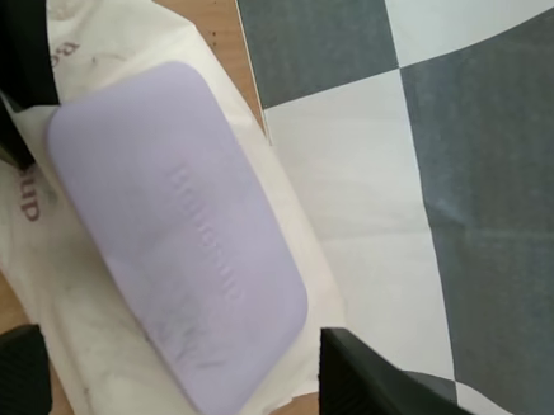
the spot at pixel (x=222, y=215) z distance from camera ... 6.7 in
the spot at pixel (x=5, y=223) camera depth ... 6.3 in
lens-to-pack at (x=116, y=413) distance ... 6.2 in
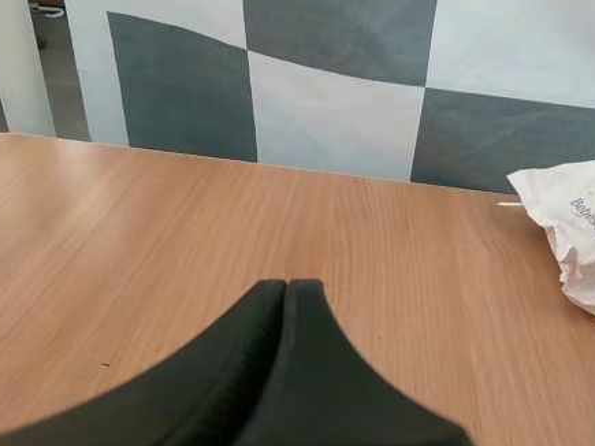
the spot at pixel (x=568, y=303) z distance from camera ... 13.1 in
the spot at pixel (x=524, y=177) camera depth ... 14.7 in
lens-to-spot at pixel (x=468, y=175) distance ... 17.5 in
